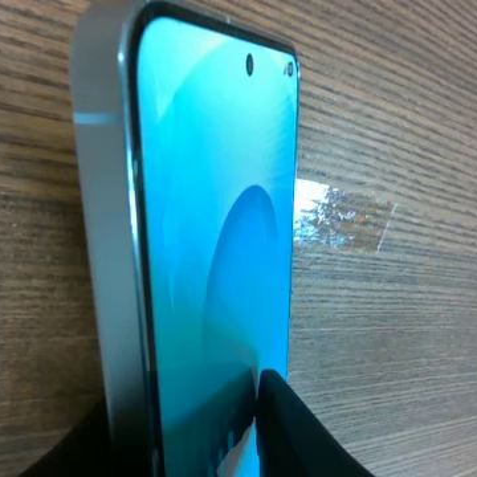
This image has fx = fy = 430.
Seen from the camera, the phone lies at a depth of 0.06 metres.
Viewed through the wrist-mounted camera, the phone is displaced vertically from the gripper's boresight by 0.07 metres up.
